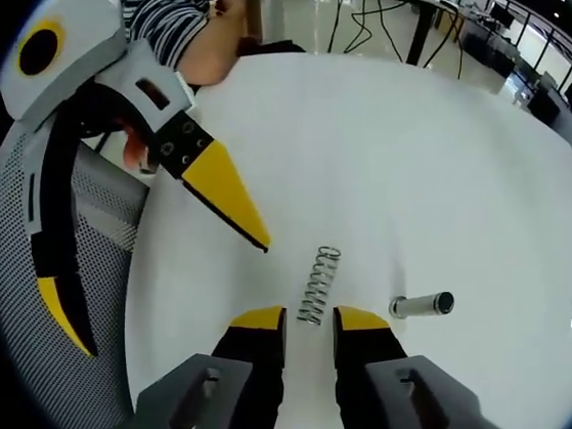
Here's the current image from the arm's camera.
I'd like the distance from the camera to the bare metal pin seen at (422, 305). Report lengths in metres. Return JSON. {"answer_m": 0.085}
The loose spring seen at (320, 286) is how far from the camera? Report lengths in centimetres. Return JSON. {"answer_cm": 13.7}
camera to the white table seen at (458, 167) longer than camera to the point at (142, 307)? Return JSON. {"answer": true}
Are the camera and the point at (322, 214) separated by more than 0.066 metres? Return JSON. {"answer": true}
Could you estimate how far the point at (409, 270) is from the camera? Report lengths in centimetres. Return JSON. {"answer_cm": 13.5}
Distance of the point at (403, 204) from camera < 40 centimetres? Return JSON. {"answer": true}
